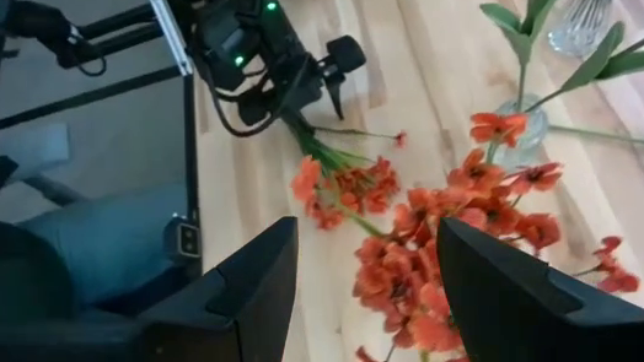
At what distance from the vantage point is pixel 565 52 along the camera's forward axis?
534 millimetres

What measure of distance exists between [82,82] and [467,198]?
2324 mm

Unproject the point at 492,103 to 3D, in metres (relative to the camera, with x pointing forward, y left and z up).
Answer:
(0.541, -0.237, 0.108)

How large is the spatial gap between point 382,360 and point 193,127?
46.2cm

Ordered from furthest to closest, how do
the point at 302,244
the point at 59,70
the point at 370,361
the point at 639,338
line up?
1. the point at 59,70
2. the point at 302,244
3. the point at 370,361
4. the point at 639,338

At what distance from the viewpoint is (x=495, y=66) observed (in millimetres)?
557

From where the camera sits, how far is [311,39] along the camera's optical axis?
664 mm

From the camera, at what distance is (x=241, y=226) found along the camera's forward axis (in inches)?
23.09

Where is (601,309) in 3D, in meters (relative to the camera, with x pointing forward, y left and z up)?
(0.058, -0.042, -0.019)

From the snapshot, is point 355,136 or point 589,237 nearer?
point 589,237

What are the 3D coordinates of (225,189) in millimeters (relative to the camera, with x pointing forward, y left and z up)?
(615, 146, -12)

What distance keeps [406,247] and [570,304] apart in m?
0.154

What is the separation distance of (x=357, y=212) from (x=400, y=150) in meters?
0.108

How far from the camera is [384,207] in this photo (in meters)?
0.530

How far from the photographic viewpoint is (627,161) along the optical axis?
0.469 m

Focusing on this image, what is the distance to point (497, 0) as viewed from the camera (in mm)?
592

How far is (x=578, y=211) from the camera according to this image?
466mm

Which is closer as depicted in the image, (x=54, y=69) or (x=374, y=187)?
(x=374, y=187)

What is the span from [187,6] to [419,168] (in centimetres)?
51.1

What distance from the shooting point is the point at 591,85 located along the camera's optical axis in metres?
0.510

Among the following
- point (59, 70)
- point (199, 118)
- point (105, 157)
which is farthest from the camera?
point (59, 70)

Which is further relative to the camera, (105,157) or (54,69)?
(54,69)

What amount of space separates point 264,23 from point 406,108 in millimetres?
233
